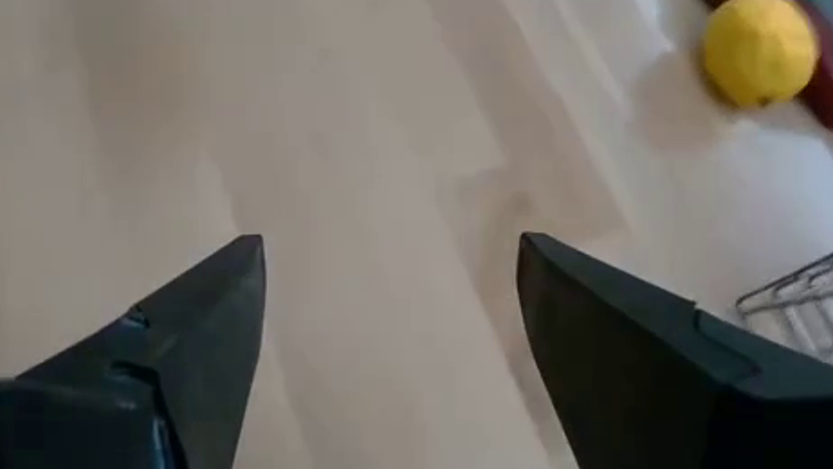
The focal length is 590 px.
Prompt: In order to align with the yellow fruit, should the arm translate left or right?
Response: right

Prompt: How far is the yellow fruit beyond where the jaws currently end, along the gripper axis? Answer in inches. Leave out the unit.
Response: 9

